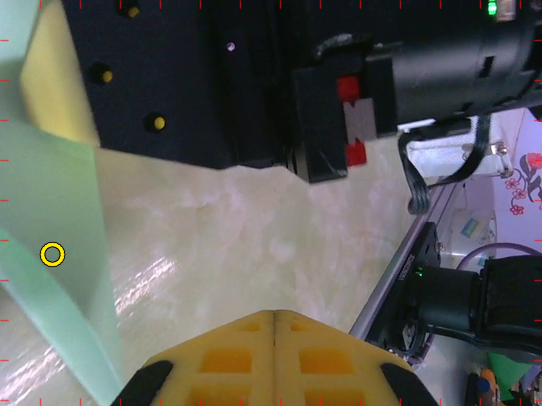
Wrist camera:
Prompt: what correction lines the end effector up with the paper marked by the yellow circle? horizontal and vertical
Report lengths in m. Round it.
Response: left by 0.08 and up by 0.00

